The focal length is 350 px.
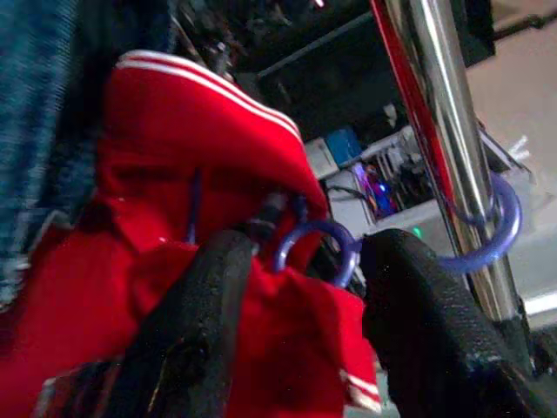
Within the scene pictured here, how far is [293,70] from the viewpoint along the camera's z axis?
61.8 cm

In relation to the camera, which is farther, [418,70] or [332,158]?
[332,158]

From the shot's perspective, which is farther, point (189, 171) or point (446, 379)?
point (189, 171)

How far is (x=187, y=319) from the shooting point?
64mm

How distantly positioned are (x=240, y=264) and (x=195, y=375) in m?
0.029

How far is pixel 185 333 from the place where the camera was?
0.062 meters

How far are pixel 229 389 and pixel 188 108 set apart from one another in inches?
4.74

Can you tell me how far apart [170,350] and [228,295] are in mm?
16

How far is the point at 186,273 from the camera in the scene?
7.5 cm

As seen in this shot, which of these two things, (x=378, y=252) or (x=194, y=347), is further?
(x=378, y=252)

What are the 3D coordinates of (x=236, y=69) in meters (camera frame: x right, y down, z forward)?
(-0.070, -0.242, 0.627)

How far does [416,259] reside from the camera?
0.078 metres

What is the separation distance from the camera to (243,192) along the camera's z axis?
17.2 centimetres

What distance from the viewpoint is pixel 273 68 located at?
61.9 centimetres

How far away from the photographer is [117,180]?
0.162 meters

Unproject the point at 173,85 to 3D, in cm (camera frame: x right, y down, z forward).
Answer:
(-4.4, -5.2, 15.3)

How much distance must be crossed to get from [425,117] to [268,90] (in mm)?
554
